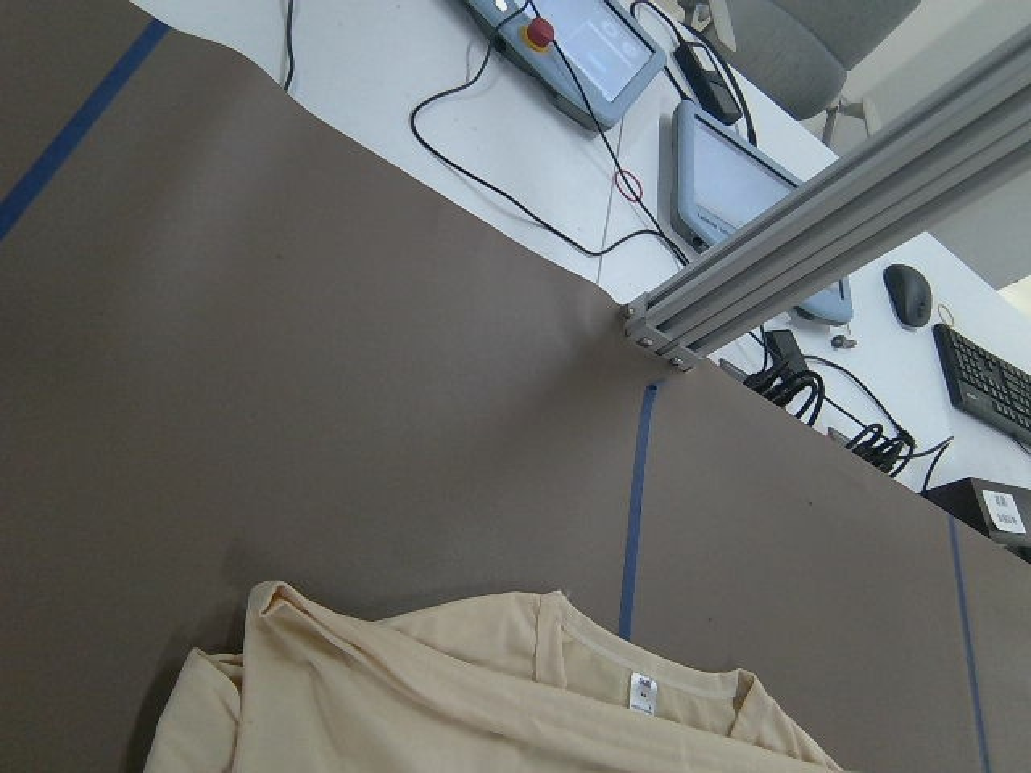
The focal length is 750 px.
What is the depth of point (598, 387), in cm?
54.1
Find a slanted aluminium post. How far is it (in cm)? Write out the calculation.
Pixel: (838, 195)
Opposite edges: (822, 172), (880, 254)
Apparent size = sqrt((880 - 822)**2 + (254 - 172)**2) = 100 px
True size ~ 6.3 cm
Depth = focal length * true size / apparent size = 750 * 6.3 / 100 = 47.2 cm
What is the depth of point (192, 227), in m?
0.409
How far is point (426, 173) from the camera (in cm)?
68.3
